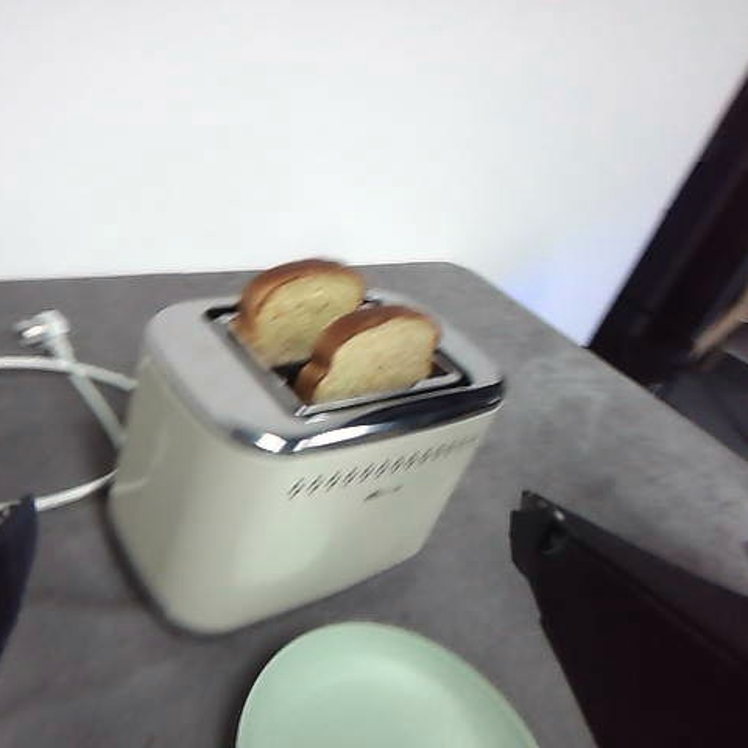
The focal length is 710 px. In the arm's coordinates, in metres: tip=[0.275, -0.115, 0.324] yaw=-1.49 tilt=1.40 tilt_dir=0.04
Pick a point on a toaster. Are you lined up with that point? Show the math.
Toaster: pixel (282, 485)
Spot straight below the gripper: below the image
Gap right in the image ≈ 0.043 m
Gap up in the image ≈ 0.211 m
Image right, in the arm's axes = (cos(yaw), sin(yaw)) = (cos(-1.49), sin(-1.49)) = (0.081, -0.997)
Image up, in the arm's axes = (-sin(yaw), cos(yaw)) = (0.997, 0.081)
Move = gap right * image right + gap up * image up = 0.043 * (0.081, -0.997) + 0.211 * (0.997, 0.081) = (0.214, -0.026) m
New position = tip + move = (0.275, -0.115) + (0.214, -0.026) = (0.489, -0.141) m
Length of the move = sqrt(0.214^2 + (-0.026)^2) = 0.216 m
Lined up (within 0.02 m)? 0.216 >= 0.02, so no
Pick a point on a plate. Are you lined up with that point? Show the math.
Plate: pixel (384, 692)
Spot straight below the gripper: below the image
Gap right in the image ≈ 0.149 m
Gap up in the image ≈ 0.196 m
Image right, in the arm's axes = (cos(yaw), sin(yaw)) = (cos(-1.49), sin(-1.49)) = (0.081, -0.997)
Image up, in the arm's axes = (-sin(yaw), cos(yaw)) = (0.997, 0.081)
Move = gap right * image right + gap up * image up = 0.149 * (0.081, -0.997) + 0.196 * (0.997, 0.081) = (0.207, -0.133) m
New position = tip + move = (0.275, -0.115) + (0.207, -0.133) = (0.482, -0.248) m
Length of the move = sqrt(0.207^2 + (-0.133)^2) = 0.246 m
Lined up (within 0.02 m)? 0.246 >= 0.02, so no
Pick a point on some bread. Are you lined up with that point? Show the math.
Bread: pixel (376, 351)
Spot straight below the gripper: below the image
Gap right in the image ≈ 0.088 m
Gap up in the image ≈ 0.284 m
Image right, in the arm's axes = (cos(yaw), sin(yaw)) = (cos(-1.49), sin(-1.49)) = (0.081, -0.997)
Image up, in the arm's axes = (-sin(yaw), cos(yaw)) = (0.997, 0.081)
Move = gap right * image right + gap up * image up = 0.088 * (0.081, -0.997) + 0.284 * (0.997, 0.081) = (0.290, -0.065) m
New position = tip + move = (0.275, -0.115) + (0.290, -0.065) = (0.565, -0.180) m
Length of the move = sqrt(0.290^2 + (-0.065)^2) = 0.297 m
Lined up (within 0.02 m)? 0.297 >= 0.02, so no
